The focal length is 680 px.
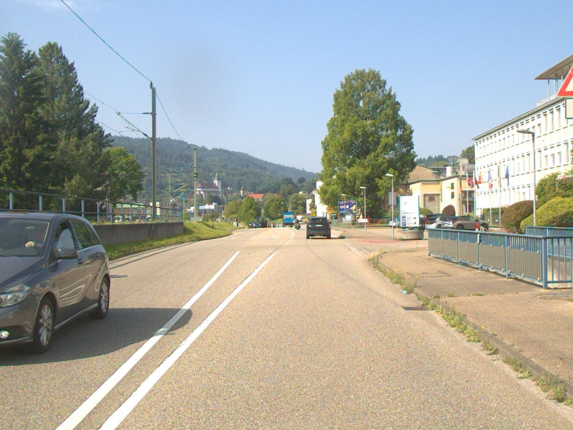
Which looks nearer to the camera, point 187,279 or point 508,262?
point 508,262

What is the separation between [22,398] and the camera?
603cm

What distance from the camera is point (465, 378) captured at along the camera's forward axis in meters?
6.91

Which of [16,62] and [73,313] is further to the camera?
[16,62]

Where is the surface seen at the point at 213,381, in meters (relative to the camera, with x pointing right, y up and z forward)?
(-0.72, -1.56, 6.74)

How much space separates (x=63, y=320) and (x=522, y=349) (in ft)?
17.9

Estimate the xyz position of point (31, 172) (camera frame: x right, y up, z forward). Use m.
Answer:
(-23.92, 3.80, 64.92)

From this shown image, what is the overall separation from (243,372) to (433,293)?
6.73 m

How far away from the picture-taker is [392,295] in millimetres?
14397

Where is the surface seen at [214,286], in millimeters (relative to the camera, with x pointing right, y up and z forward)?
(-1691, -1602, 16055)

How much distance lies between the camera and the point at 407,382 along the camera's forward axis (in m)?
6.61

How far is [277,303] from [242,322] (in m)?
2.38

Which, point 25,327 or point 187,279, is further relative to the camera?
point 187,279

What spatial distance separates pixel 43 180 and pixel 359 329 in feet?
200

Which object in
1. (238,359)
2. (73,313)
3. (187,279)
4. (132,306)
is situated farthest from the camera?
(187,279)

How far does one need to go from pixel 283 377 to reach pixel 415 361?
167 cm

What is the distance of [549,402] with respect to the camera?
5.88 m

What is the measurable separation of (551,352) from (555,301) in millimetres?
4363

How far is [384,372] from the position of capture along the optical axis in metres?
7.01

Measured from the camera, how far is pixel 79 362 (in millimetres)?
7539

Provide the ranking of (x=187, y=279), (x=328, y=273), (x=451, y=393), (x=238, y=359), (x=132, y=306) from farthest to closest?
(x=328, y=273), (x=187, y=279), (x=132, y=306), (x=238, y=359), (x=451, y=393)

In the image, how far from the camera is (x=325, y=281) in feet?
58.3

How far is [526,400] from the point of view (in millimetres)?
5989
